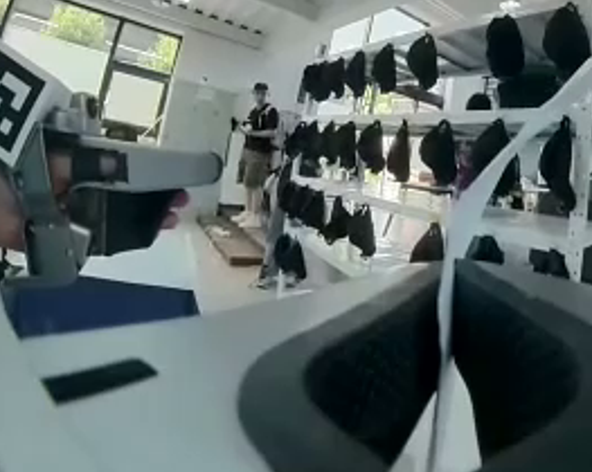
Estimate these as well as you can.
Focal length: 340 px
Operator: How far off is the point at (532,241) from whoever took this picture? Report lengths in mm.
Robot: 921 mm.
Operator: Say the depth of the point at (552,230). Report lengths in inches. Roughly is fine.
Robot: Estimated at 37 in.
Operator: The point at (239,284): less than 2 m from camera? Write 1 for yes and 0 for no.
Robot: 0
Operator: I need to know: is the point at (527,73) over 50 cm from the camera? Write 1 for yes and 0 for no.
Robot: 1
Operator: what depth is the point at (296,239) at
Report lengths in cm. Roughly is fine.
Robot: Looks like 240 cm.
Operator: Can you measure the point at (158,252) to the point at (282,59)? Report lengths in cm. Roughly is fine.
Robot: Somewhere around 377 cm.
